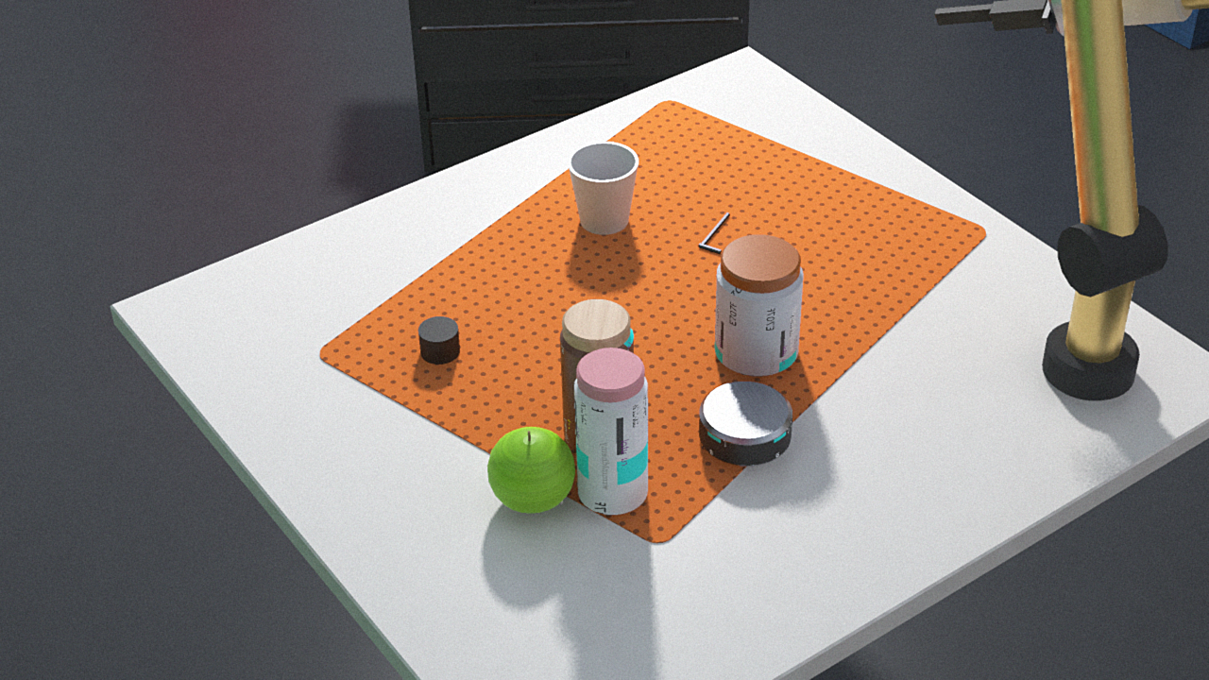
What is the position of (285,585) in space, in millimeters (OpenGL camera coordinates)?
(-411, -316, -2419)

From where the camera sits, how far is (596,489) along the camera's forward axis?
163.3 centimetres

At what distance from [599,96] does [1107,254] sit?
143.8cm

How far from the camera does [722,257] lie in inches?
68.80

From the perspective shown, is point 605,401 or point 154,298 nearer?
point 605,401

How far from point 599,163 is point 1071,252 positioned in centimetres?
52.6

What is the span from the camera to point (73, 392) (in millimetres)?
2713

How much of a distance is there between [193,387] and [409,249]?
28.7cm

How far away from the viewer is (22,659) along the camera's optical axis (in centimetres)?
233.0

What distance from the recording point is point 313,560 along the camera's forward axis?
164.1cm

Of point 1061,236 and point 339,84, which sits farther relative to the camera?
point 339,84

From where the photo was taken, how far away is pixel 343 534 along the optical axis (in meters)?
1.646

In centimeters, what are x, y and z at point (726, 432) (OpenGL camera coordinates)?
(11.0, -8.3, -168.4)

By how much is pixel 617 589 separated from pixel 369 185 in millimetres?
1627

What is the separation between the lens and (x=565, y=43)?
2.881m

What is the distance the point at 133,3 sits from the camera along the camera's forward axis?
11.709ft

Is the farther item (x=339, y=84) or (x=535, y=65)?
(x=339, y=84)
